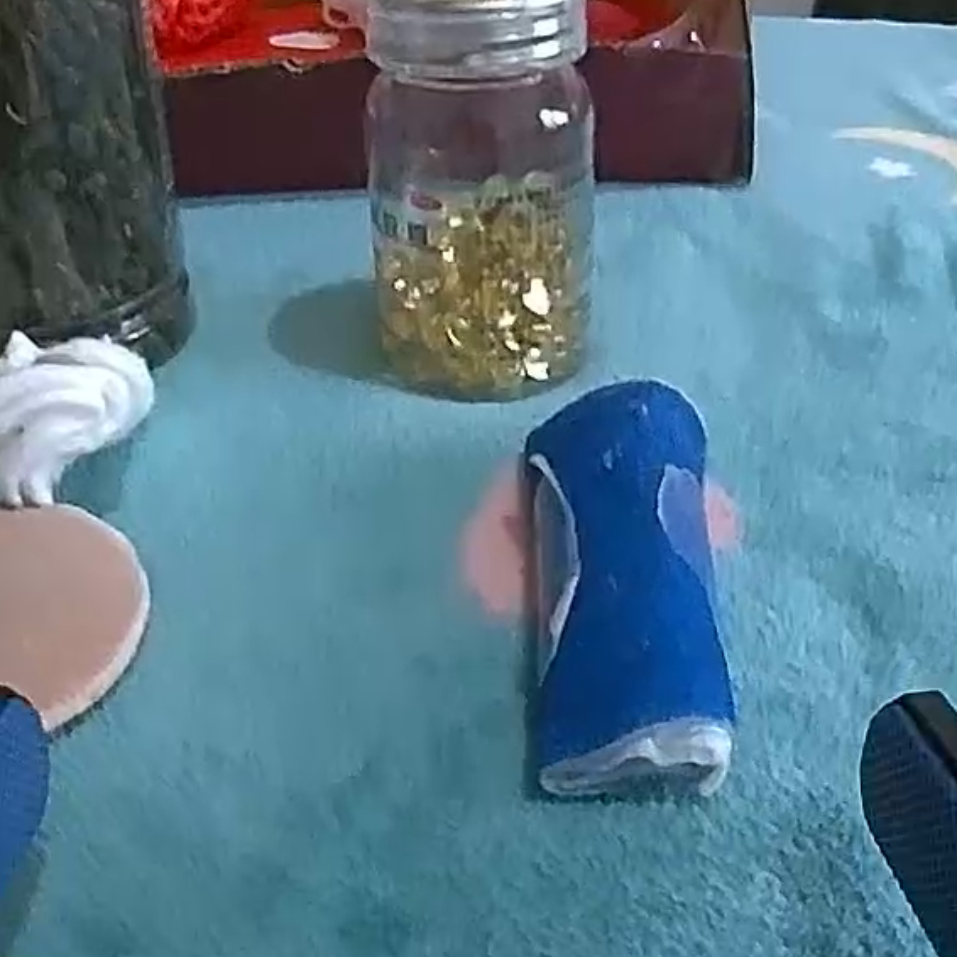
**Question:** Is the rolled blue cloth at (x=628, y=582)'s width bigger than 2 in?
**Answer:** nope

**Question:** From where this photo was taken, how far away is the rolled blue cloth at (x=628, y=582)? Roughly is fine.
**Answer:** 5 in

